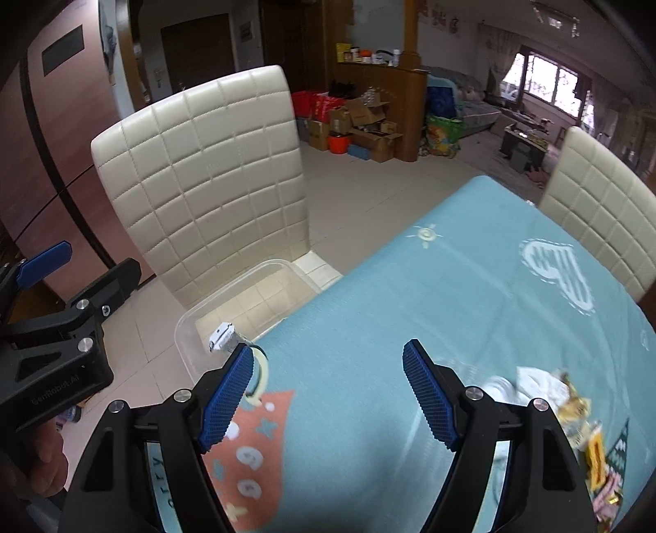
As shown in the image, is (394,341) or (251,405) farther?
(394,341)

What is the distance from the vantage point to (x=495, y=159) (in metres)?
2.22

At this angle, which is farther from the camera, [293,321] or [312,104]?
[312,104]

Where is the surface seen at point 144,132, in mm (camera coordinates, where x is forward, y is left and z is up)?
(284, 305, 243)

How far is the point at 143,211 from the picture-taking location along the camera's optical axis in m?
0.35

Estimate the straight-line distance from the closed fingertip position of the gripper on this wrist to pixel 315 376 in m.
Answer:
0.09

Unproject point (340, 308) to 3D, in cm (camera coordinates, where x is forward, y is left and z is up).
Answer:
(24.7, -1.3, -2.9)

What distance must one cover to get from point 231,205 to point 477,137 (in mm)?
3601

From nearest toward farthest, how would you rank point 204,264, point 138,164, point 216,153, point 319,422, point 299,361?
point 319,422, point 299,361, point 138,164, point 216,153, point 204,264

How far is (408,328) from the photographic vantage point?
229mm

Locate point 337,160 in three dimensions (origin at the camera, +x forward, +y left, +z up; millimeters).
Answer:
(2037, -86, 1028)

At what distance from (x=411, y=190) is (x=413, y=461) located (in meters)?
1.83

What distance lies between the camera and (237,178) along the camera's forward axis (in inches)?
17.59

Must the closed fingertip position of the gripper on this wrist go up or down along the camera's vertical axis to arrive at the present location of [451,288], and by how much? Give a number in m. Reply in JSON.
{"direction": "up", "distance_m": 0.025}

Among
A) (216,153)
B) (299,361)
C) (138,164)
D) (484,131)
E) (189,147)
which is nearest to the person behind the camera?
(299,361)

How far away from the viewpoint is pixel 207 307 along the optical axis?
0.43 meters

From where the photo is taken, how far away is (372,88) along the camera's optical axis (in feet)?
5.62

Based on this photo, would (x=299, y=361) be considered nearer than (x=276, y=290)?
Yes

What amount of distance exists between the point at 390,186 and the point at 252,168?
1.51 metres

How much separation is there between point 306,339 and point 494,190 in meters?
0.44

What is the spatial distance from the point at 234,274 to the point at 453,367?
1.733ft

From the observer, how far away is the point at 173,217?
0.40 m

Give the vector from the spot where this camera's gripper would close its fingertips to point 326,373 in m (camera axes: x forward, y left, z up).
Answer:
(0.076, 0.003, -0.045)

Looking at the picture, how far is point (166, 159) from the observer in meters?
0.34

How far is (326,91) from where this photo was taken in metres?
1.96

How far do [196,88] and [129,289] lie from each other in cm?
42.8

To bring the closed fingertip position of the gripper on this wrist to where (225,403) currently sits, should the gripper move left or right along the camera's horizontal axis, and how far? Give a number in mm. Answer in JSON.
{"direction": "left", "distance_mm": 39}
